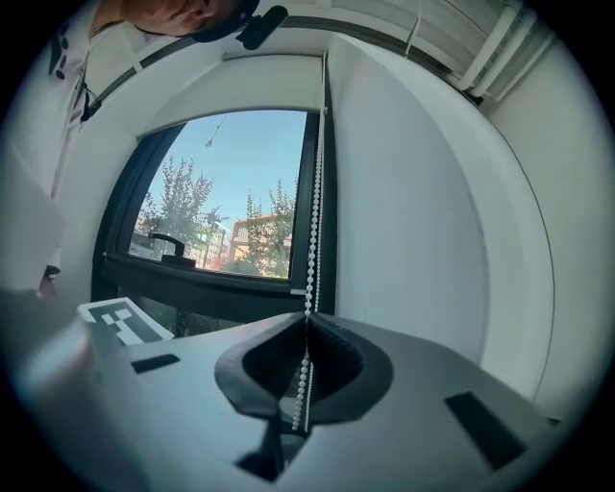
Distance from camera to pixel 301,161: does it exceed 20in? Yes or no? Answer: No.
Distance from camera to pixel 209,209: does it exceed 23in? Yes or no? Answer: No.
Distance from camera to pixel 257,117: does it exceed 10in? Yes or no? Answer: Yes.
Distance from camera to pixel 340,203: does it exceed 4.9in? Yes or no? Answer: Yes.
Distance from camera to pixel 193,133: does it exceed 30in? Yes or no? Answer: No.
